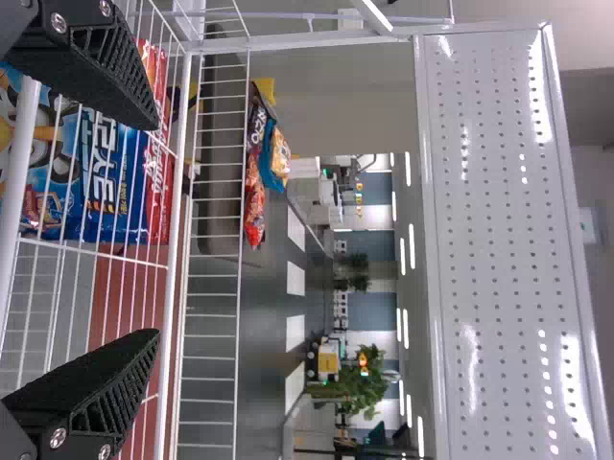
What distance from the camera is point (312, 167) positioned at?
2.572 meters

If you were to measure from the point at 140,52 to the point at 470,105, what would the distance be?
438 mm

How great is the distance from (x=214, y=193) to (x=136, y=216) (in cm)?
69.7

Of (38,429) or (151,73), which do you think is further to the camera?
(151,73)

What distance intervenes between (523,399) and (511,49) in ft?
1.478

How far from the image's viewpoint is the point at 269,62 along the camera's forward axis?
1.766 metres

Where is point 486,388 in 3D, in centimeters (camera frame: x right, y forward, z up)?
(20.1, 42.9, -18.5)

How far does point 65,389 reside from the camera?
10.9cm

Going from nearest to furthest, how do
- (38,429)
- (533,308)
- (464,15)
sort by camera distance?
(38,429)
(533,308)
(464,15)

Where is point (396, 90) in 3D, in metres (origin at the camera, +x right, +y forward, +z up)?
(0.388, 1.712, 0.625)

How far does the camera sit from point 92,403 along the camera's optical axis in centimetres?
11.1

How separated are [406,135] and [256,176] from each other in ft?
3.318

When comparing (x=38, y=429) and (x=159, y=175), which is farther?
(x=159, y=175)

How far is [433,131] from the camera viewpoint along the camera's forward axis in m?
0.502

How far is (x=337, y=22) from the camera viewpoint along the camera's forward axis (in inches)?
68.69

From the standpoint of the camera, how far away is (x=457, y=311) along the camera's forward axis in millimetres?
450

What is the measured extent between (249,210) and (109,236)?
899 mm

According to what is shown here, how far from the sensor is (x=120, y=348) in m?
0.141

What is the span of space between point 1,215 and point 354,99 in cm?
168.5

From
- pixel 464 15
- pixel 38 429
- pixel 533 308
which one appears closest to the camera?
pixel 38 429

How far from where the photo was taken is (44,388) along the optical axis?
0.108 m

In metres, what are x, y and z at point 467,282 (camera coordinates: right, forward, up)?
(0.189, 0.455, -0.066)
